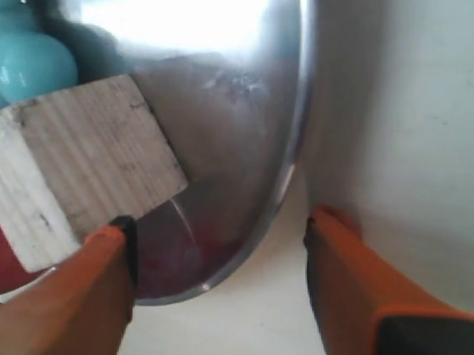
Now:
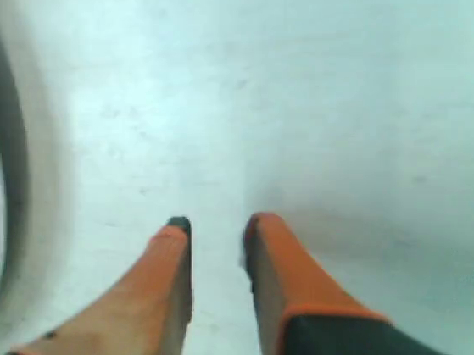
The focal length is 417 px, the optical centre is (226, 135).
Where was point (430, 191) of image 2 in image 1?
out of view
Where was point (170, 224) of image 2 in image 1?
on the gripper
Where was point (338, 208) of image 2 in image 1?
out of view
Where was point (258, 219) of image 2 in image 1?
on the gripper
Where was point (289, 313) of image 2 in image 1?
on the gripper
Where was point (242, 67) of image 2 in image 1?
out of view
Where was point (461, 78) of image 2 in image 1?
out of view
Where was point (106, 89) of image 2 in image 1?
out of view
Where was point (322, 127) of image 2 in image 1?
out of view
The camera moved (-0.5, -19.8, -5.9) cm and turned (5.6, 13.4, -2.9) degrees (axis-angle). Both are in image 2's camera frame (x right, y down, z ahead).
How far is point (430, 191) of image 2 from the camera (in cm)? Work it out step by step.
Match in image 1: out of view, so can't triangulate
Depth ≈ 12.2 cm
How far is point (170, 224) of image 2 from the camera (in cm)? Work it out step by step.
Match in image 1: it moves with the camera, so can't triangulate
Depth ≈ 10.8 cm
